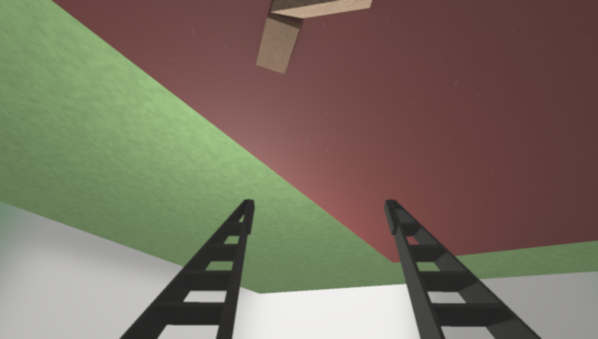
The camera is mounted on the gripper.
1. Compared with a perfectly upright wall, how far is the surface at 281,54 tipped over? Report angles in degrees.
90
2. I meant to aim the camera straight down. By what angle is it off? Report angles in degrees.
55
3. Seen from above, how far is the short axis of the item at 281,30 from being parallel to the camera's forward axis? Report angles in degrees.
72
